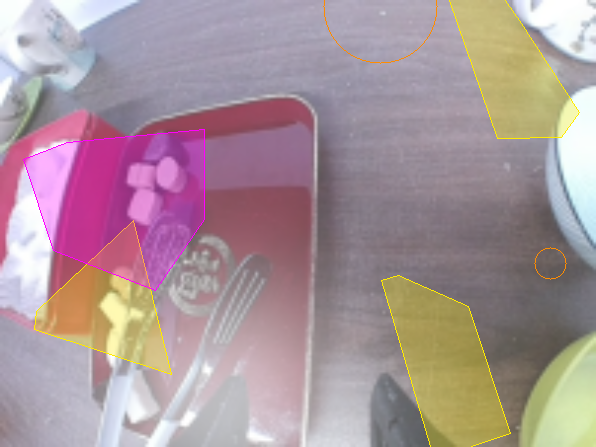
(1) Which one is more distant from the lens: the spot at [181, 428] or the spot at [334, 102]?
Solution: spot at [334, 102]
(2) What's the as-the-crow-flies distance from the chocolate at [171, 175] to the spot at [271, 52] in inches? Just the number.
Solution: 5.4
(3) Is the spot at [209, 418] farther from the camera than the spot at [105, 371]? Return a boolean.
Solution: false
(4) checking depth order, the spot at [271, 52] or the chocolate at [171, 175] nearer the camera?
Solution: chocolate at [171, 175]
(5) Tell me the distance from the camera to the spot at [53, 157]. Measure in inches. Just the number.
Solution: 8.7
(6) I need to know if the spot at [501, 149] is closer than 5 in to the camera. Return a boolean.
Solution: false
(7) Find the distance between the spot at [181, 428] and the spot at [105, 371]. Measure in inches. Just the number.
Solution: 3.0
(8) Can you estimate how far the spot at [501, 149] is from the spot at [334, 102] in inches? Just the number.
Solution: 4.8
